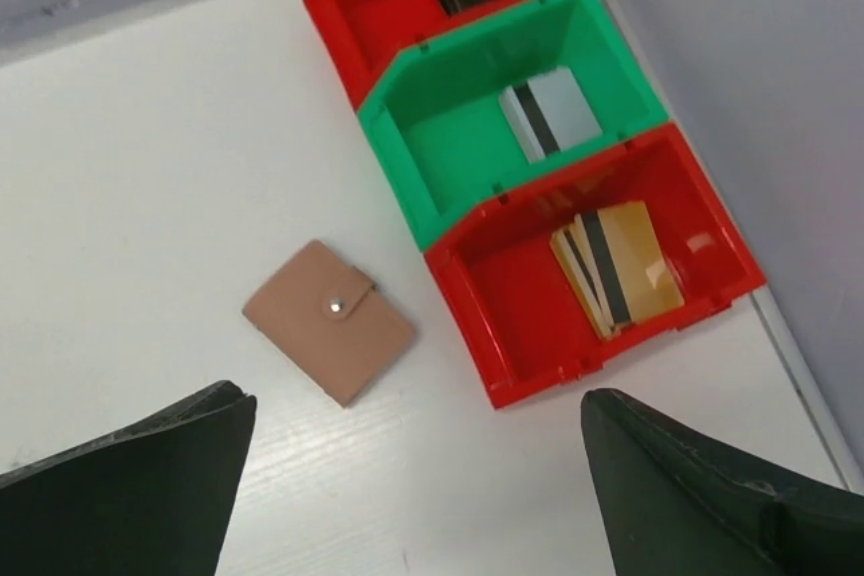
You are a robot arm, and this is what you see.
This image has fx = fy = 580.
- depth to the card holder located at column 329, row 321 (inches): 16.2
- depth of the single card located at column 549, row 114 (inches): 17.4
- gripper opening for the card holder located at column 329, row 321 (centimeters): 10.8
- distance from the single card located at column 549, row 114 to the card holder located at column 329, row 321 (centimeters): 22.9
